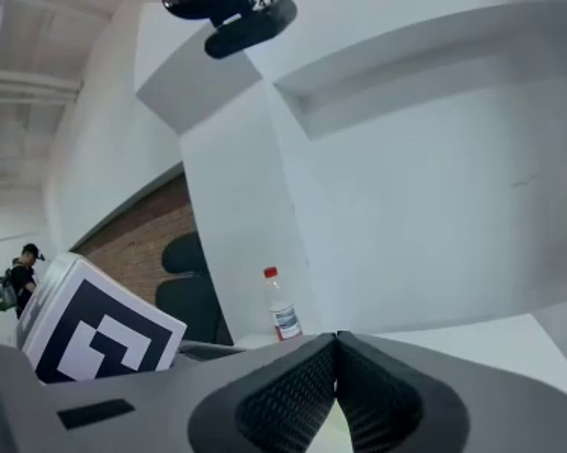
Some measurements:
Q: Tell me the distance from the viewpoint to point (434, 85). No need to be exact. Write numbers in words.
A: four hundred sixty-one millimetres
Q: Depth reading at point (454, 61)? No need to be exact. Write numbers in words.
A: four hundred fifteen millimetres
Q: In this image, which is closer: point (407, 17) or point (469, 218)?
A: point (407, 17)
Q: Tell me which of point (168, 304) and point (300, 82) is more distant from the lens.
A: point (168, 304)
Q: What depth does the camera see point (197, 23) at? No need to be exact. Write numbers in words.
A: four hundred fifty-two millimetres
